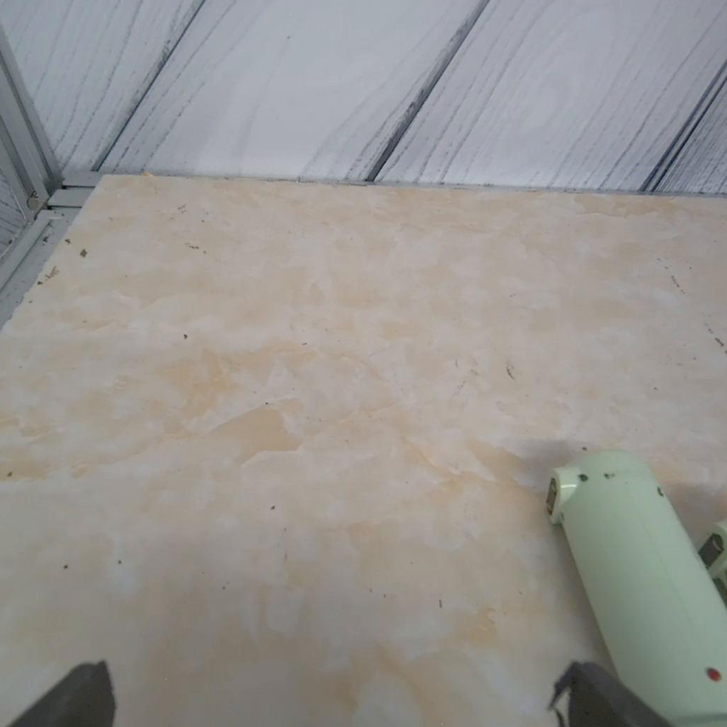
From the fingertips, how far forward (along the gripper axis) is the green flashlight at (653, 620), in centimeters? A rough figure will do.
4 centimeters

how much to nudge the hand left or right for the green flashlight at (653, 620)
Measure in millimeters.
right by 100 millimeters

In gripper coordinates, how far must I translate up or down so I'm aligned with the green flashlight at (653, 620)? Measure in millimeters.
down by 29 millimeters

